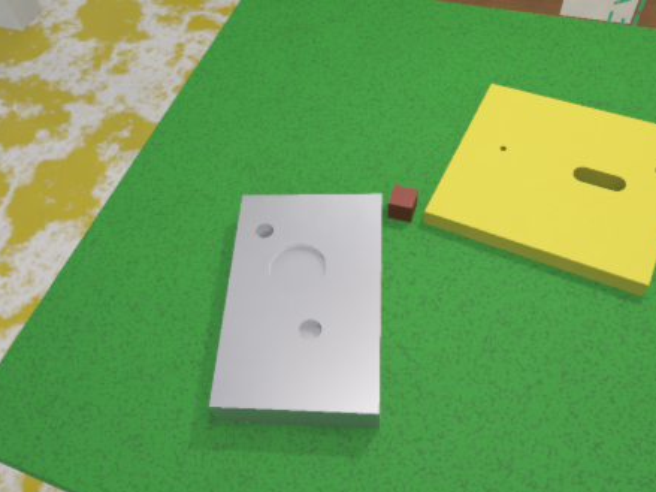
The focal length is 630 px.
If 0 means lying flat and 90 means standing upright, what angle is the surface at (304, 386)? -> 0°
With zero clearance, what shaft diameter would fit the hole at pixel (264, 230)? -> 1.5 centimeters
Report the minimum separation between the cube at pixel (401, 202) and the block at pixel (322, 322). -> 0.5 centimeters
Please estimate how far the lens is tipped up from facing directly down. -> 35°
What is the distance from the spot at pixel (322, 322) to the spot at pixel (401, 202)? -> 13.1 centimeters
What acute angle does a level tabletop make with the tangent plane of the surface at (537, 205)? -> 0°
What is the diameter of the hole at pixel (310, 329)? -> 1.7 centimeters
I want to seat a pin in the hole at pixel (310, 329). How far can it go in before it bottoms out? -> 0.9 centimeters
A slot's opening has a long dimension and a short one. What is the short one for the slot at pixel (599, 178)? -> 1.7 centimeters
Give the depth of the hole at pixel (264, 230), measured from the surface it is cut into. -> 1.2 centimeters
